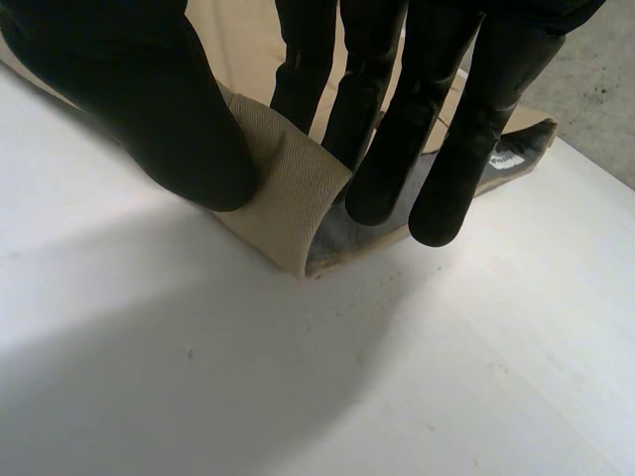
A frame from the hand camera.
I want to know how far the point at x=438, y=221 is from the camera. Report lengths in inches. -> Estimated at 4.5 in.
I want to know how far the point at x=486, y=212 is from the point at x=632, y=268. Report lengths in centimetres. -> roughly 13.6 cm
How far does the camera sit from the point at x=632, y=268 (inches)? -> Estimated at 11.1 in.
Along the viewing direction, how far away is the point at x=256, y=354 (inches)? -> Roughly 4.3 in.
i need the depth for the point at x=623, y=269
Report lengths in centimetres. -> Roughly 27.2 cm from the viewpoint.
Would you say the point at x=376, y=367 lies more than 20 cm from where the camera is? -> no
